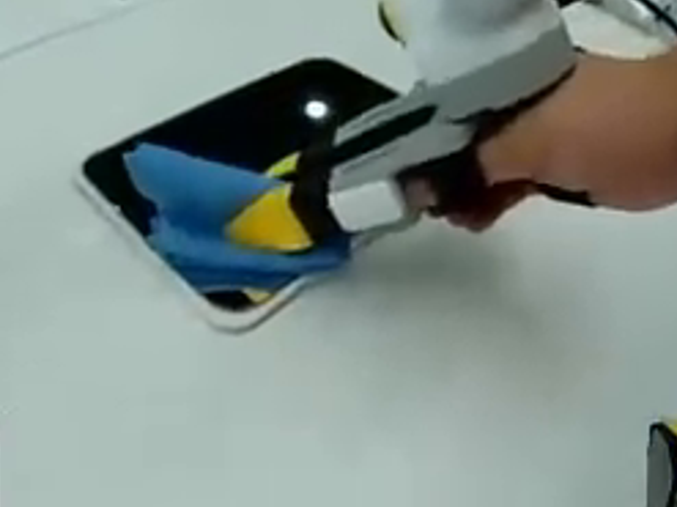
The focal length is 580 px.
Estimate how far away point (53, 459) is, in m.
0.212
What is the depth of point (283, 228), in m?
0.284
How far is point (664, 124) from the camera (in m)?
0.197
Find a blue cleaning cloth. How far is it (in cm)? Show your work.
Location: (198, 195)
Edge pixels: (213, 292), (247, 170)
Size in the image = √((247 − 213)² + (292 − 170)²) = 127 px
True size ≈ 6.4 cm
Distance from the camera = focal length × true size / size in the image = 580 × 6.4 / 127 = 29.2 cm
